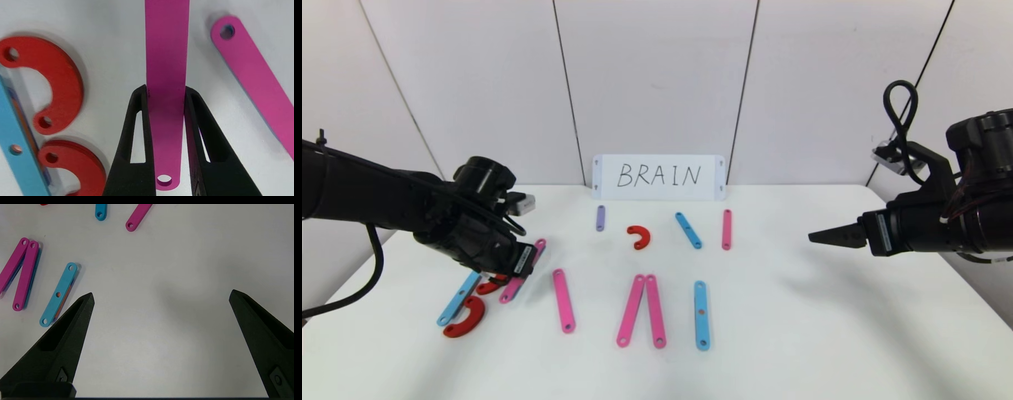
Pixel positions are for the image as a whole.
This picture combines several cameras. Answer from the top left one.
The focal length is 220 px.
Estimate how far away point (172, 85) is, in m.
0.11
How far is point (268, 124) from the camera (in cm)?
16.1
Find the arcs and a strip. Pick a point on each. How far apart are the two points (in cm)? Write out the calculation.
Arcs: at (66, 82), depth ≈ 14.6 cm
Strip: at (167, 50), depth ≈ 10.6 cm
Offset across the image ≈ 6.5 cm
Depth offset = 14.6 − 10.6 = 4.0 cm
Distance = √(offset across the image² + depth offset²) = √(6.5² + 4.0²) = 7.6 cm
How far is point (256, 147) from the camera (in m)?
0.17
